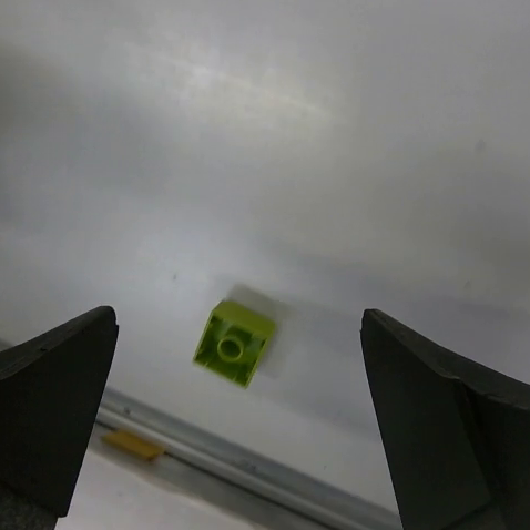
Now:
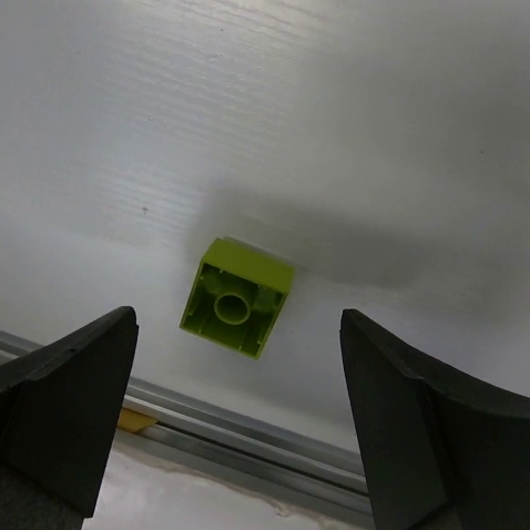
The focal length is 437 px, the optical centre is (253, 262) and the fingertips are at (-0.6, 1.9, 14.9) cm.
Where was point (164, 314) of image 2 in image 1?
[181, 354]
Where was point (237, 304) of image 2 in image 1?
[233, 347]
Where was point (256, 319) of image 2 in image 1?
[246, 358]
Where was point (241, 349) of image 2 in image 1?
[234, 380]
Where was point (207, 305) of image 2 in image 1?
[213, 346]
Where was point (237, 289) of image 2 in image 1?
[234, 336]
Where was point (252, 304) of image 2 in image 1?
[244, 347]
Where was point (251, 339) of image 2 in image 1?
[242, 373]
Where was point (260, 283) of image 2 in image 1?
[250, 331]
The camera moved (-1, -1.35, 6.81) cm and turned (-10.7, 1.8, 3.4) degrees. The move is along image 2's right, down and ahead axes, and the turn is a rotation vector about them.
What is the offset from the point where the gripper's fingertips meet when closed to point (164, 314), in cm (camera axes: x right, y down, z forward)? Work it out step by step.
In image 1: (181, 354)
Lens distortion: small
Corrected for the turn = (181, 354) rotated by (10.7, -1.8, -3.4) degrees = (172, 276)
Shift in y = 276 - 314 = -38 px
Pixels from centre = 276 - 262 = 14 px
Depth = (focal length * move down - pixels from centre * move ahead) / shift = (437 * (-1.35) - 14 * 6.81) / (-38) = (-589.95 - 95.34) / (-38) = -685.29 / (-38) = 18.0 cm
Right of the camera = (x - centre x) * depth / focal length = (164 - 253) * 18.0 / 437 = -3.7 cm
Down from the camera = (y - centre y) * depth / focal length = (314 - 262) * 18.0 / 437 = 2.1 cm
Offset = (right, down, depth) - fingertips = (-3.7, 2.1, 18.0) - (-0.6, 1.9, 14.9) = (-3.1, 0.2, 3.1) cm
Is that point where the fingertips would close? no
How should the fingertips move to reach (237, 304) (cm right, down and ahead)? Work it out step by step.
In image 1: (233, 347)
Lens distortion: small
Corrected for the turn = (233, 347) rotated by (10.7, -1.8, -3.4) degrees = (222, 266)
Shift in y = 266 - 304 = -38 px
Pixels from centre = 266 - 262 = 4 px
Depth = (focal length * move down - pixels from centre * move ahead) / shift = (437 * (-1.35) - 4 * 6.81) / (-38) = (-589.95 - 27.24) / (-38) = -617.19 / (-38) = 16.2 cm
Right of the camera = (x - centre x) * depth / focal length = (237 - 253) * 16.2 / 437 = -0.6 cm
Down from the camera = (y - centre y) * depth / focal length = (304 - 262) * 16.2 / 437 = 1.6 cm
Offset = (right, down, depth) - fingertips = (-0.6, 1.6, 16.2) - (-0.6, 1.9, 14.9) = (0.0, -0.3, 1.3) cm
Is that point where the fingertips would close? maybe
